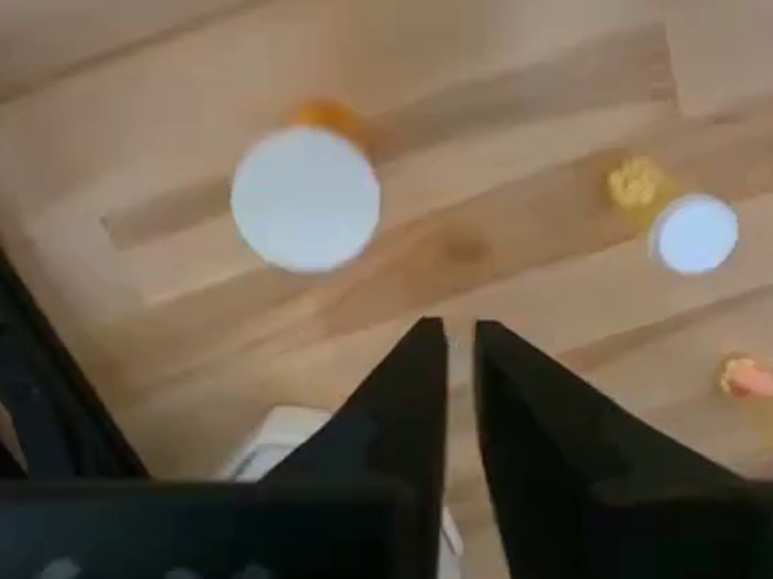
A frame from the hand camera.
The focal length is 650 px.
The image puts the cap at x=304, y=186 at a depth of 0.198 metres.
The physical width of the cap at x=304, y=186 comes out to 0.045 metres.
